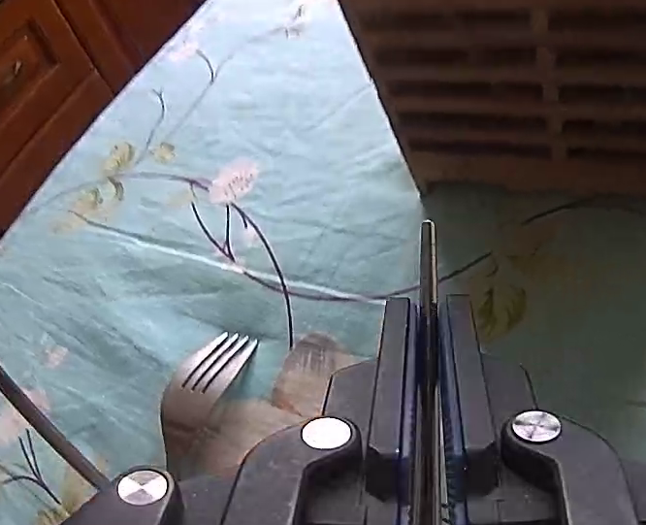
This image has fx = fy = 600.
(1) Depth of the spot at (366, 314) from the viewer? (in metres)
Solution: 0.246m.
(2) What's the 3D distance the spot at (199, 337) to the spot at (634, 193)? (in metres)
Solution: 0.202m.
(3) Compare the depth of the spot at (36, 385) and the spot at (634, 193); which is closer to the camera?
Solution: The spot at (634, 193).
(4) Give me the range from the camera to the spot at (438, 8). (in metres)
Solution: 0.188m.
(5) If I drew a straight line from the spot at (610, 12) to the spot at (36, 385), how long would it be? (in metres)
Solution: 0.316m.
